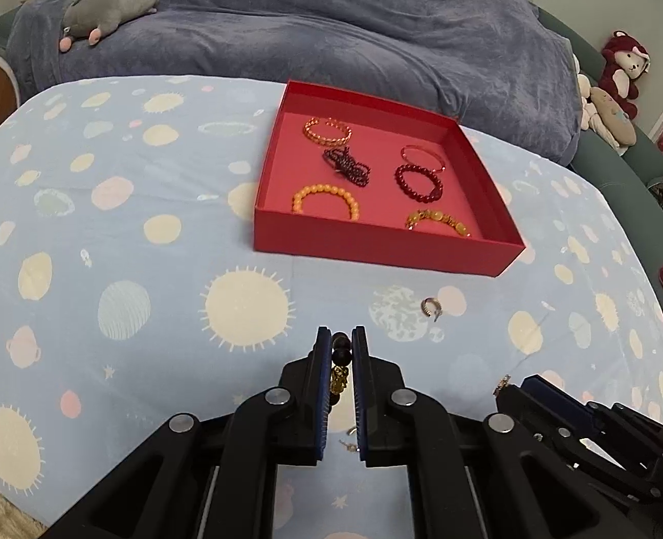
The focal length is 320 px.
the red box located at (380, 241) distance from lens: 24.3 centimetres
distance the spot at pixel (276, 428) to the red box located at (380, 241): 18.8 centimetres
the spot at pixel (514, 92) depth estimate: 89.3 centimetres
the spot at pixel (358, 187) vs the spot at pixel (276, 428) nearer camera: The spot at pixel (276, 428)
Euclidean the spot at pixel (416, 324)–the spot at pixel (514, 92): 113.3 centimetres
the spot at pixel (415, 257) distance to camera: 26.2 centimetres
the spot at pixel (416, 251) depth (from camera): 25.4 centimetres
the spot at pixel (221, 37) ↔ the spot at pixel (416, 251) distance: 88.6 centimetres
